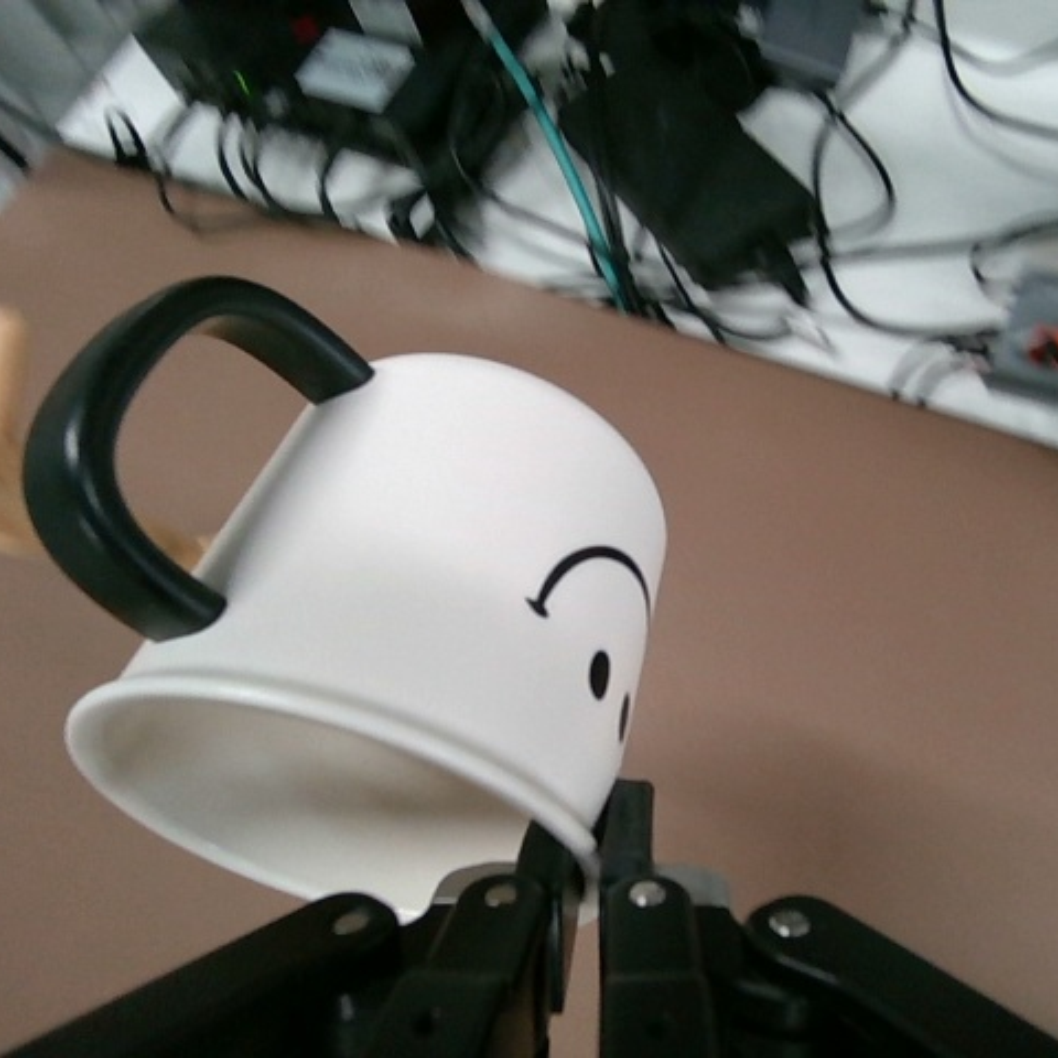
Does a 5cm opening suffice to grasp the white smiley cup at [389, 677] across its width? No
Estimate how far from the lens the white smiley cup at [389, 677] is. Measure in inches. About 4.8in
